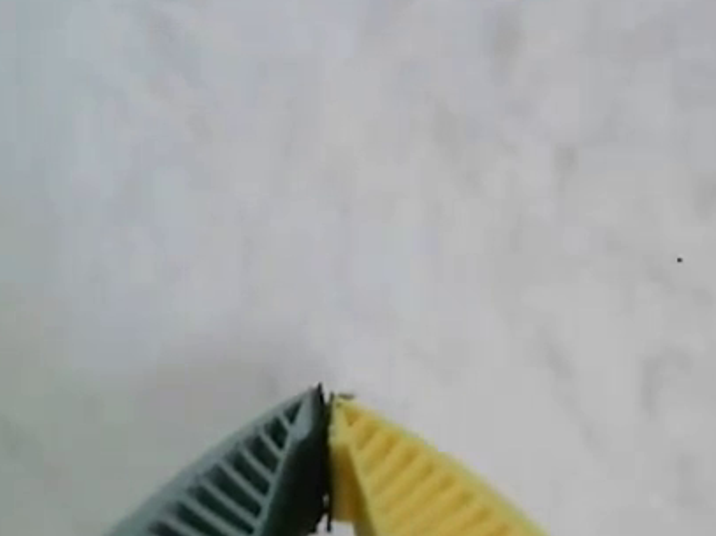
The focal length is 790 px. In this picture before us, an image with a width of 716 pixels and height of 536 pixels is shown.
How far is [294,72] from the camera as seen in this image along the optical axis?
6.09 inches

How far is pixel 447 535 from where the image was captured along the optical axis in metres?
0.10

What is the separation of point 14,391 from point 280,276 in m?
0.05

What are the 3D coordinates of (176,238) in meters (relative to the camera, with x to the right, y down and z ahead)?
(-0.034, -0.006, 0.151)

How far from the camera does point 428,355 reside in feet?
0.47

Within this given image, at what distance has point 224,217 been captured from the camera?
0.15 meters

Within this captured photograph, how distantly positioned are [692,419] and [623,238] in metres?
0.03

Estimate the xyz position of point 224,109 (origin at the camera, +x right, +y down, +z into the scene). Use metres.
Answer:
(-0.026, -0.030, 0.154)

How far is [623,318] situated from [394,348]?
4.2 cm

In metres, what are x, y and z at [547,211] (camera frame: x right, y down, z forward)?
(0.035, -0.010, 0.146)

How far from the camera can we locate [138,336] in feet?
0.48

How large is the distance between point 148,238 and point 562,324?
0.08 m

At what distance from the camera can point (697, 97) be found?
148 millimetres

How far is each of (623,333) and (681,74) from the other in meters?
0.05

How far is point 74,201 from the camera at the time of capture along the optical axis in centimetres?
15.3

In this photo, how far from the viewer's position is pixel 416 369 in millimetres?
143

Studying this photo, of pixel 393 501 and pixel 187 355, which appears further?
pixel 187 355

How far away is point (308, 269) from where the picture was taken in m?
0.15

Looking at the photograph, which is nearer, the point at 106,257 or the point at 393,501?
the point at 393,501

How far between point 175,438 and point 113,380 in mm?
16

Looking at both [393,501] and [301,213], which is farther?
[301,213]
